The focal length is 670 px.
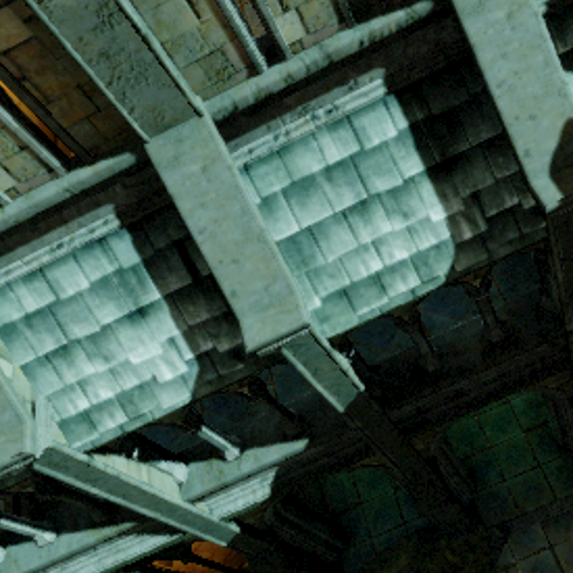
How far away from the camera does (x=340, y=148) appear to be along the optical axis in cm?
697

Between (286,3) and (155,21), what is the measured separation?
117cm

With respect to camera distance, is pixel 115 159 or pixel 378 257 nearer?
pixel 115 159

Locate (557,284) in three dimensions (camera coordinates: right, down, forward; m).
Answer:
(3.28, -0.03, 7.67)

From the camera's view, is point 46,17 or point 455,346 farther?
point 455,346

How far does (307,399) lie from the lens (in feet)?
32.5

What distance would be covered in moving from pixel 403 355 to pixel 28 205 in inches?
210

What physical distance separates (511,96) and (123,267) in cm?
443

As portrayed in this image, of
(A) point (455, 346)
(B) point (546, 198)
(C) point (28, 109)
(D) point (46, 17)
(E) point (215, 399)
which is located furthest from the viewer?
(E) point (215, 399)

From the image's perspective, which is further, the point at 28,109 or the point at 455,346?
the point at 455,346

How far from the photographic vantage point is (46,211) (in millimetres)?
7153

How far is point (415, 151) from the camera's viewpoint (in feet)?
22.6

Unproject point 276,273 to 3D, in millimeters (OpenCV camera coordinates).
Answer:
(-60, -127, 6736)

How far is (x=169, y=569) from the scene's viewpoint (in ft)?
47.4

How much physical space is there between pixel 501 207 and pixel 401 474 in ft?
18.4

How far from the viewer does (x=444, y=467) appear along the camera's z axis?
481 inches

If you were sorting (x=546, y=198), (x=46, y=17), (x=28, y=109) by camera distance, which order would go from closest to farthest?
(x=46, y=17), (x=546, y=198), (x=28, y=109)

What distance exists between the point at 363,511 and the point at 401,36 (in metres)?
11.5

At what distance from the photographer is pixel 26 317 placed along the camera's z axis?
780 cm

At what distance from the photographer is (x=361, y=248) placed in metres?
7.22

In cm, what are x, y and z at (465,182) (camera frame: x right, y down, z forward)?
(194, -111, 692)

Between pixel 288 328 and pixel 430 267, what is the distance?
70.1 inches

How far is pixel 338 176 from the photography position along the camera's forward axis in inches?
277
